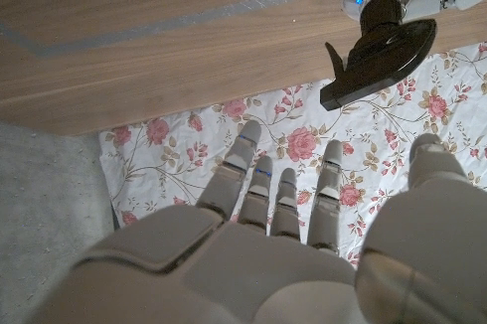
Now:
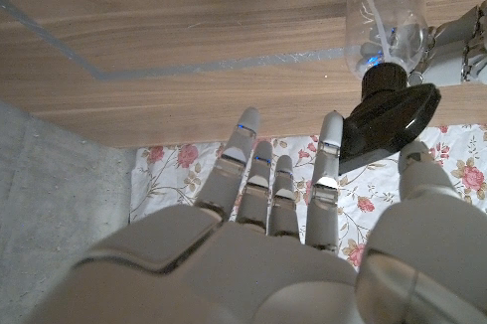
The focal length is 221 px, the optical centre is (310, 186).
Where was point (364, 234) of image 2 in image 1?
[347, 175]
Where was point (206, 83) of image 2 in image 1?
[167, 45]
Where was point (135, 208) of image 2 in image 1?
[116, 195]
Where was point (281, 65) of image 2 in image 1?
[247, 13]
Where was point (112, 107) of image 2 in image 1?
[62, 88]
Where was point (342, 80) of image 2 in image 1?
[310, 22]
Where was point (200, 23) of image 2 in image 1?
out of view
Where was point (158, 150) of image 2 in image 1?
[123, 130]
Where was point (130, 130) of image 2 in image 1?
[87, 113]
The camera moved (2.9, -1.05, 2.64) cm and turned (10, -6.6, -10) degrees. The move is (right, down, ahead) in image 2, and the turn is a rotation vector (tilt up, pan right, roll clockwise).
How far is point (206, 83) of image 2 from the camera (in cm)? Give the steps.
Same point in image 1: (167, 45)
Lens distortion: small, but non-square pixels can throw off triangulation
Depth ≈ 38.1 cm
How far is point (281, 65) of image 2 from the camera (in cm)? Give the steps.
Same point in image 1: (247, 13)
Lens distortion: small, but non-square pixels can throw off triangulation
Depth ≈ 34.9 cm
